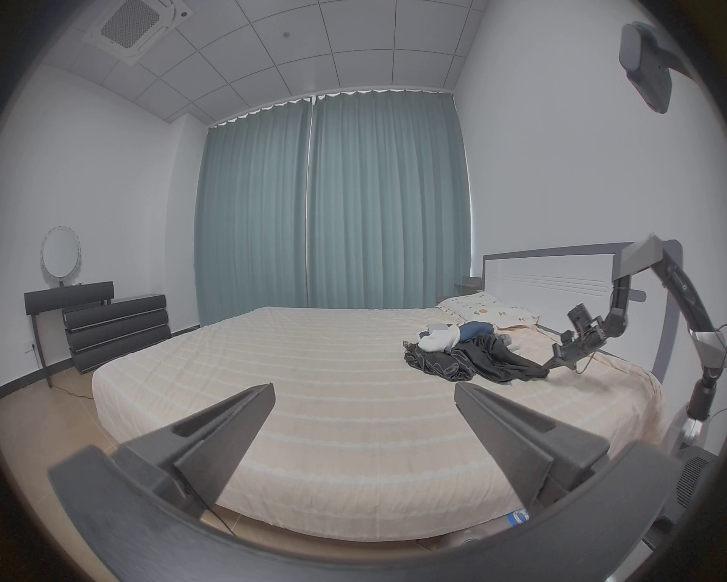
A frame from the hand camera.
**Question:** Tell me the distance from the viewpoint to the point at (385, 365). Reply in plain English.
**Answer:** Roughly 67 cm from the viewpoint.

**Question:** Is the point at (461, 178) more distant from the camera than 300 cm? Yes or no?
**Answer:** no

**Question:** What depth would a depth sensor at the camera report for the point at (368, 153)? Reply in plain English.
**Answer:** It's about 180 cm away.

**Question:** What's the as-the-crow-flies distance from the point at (385, 365) to the point at (274, 287)? Reply in plain English.
**Answer:** That's roughly 176 cm.

**Question:** How far into the scene is the point at (284, 254), counting from the camera? Reply in plain English.
**Answer:** I'd say 200 cm.

